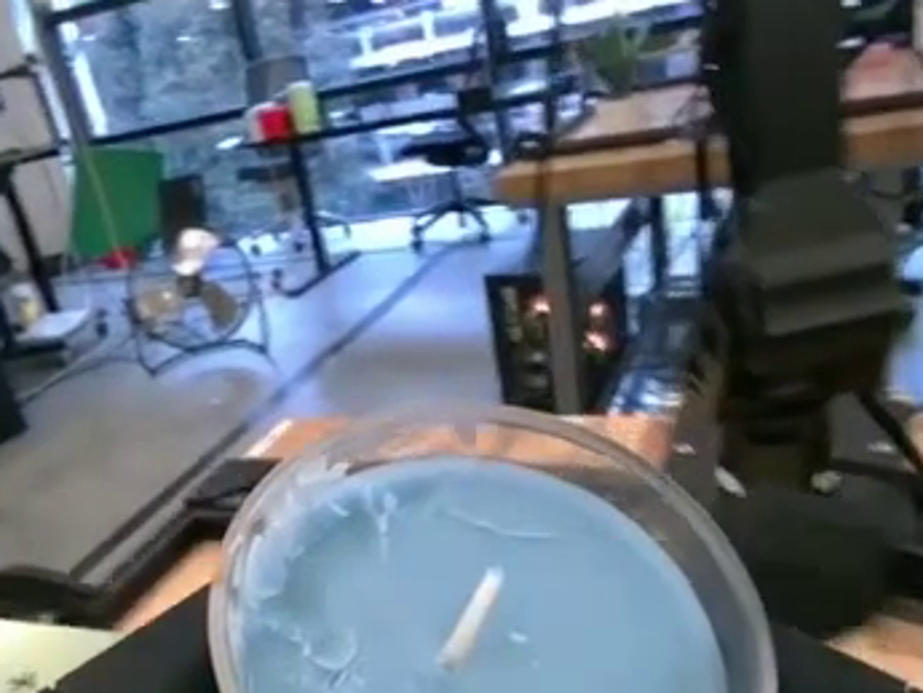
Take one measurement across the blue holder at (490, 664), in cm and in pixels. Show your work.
Actual size: about 5.1 cm
Opposite edges: (215, 676), (774, 676)
Apparent size = 774 - 215 = 559 px
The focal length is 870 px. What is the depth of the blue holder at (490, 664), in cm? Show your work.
Depth = focal length * actual size / apparent size = 870 * 5.1 / 559 = 7.9 cm
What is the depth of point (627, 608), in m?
0.087
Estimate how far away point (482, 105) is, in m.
3.935
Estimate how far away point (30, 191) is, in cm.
494.2
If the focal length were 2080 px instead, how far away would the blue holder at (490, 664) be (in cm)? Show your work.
Depth = focal length * actual size / apparent size = 2080 * 5.1 / 559 = 19.0 cm
